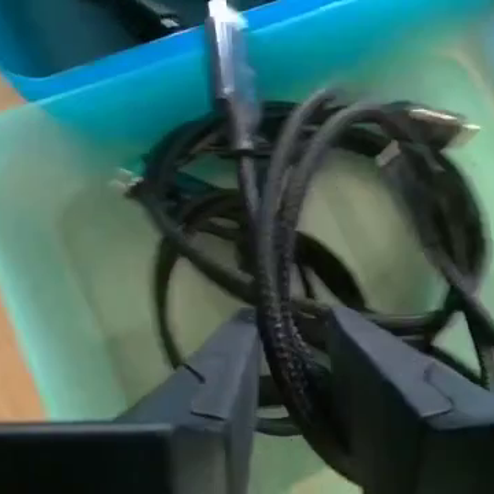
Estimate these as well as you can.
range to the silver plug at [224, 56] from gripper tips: 0.084 m
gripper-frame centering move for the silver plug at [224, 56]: 0.021 m left; 0.063 m up
